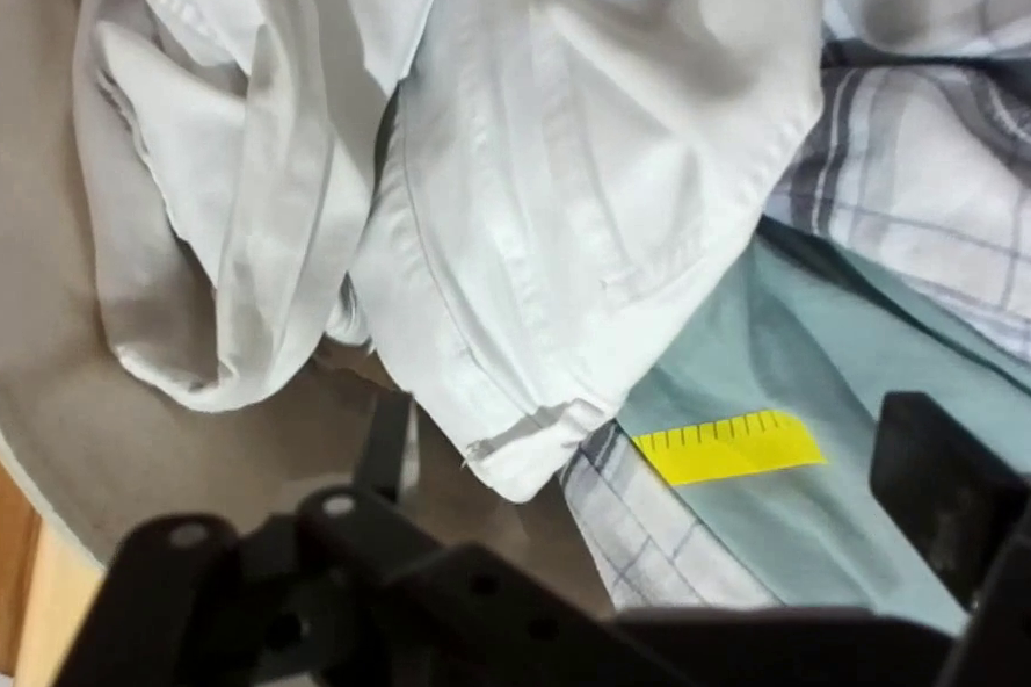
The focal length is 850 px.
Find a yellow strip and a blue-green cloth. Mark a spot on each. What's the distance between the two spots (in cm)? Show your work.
Yellow strip: pixel (730, 447), depth: about 26.9 cm
Blue-green cloth: pixel (817, 342), depth: about 24.7 cm
Gap in the image plane: about 3.8 cm
Depth gap = 26.9 - 24.7 = 2.2 cm
Distance = sqrt(gap in the image plane^2 + depth gap^2) = sqrt(3.8^2 + 2.2^2) = 4.4 cm
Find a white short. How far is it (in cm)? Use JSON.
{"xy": [556, 175], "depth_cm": 25.4}
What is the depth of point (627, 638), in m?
0.08
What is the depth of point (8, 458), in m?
0.23
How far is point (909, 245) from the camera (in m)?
0.22
